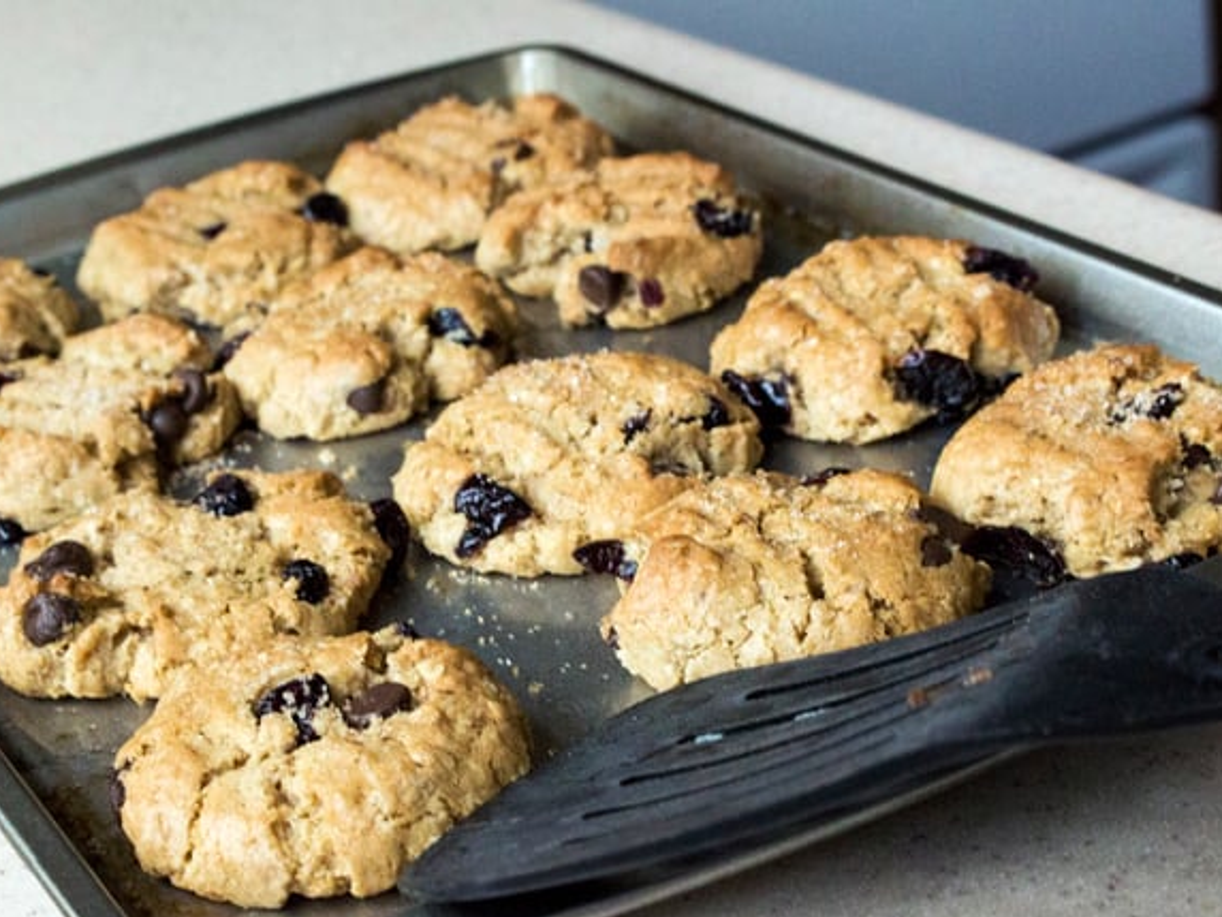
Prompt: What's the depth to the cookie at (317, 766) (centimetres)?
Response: 48.1 centimetres or so.

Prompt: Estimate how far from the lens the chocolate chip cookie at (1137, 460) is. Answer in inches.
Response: The chocolate chip cookie at (1137, 460) sits about 21.2 inches away.

